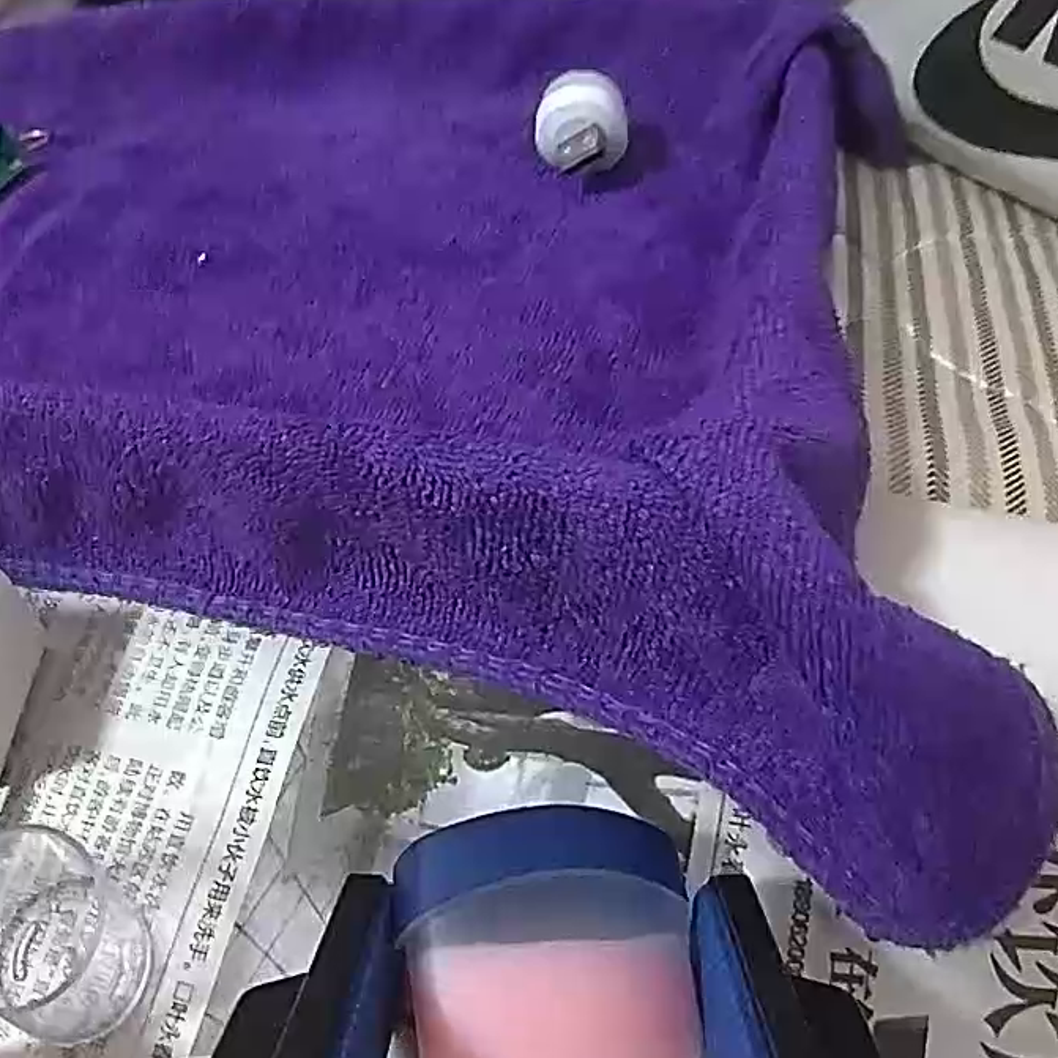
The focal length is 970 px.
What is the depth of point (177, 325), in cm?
19.8
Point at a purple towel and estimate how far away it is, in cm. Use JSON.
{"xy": [286, 350], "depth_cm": 19.0}
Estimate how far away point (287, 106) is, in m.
0.261
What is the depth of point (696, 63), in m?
0.235
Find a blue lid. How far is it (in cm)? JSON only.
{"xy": [469, 855], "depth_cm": 11.4}
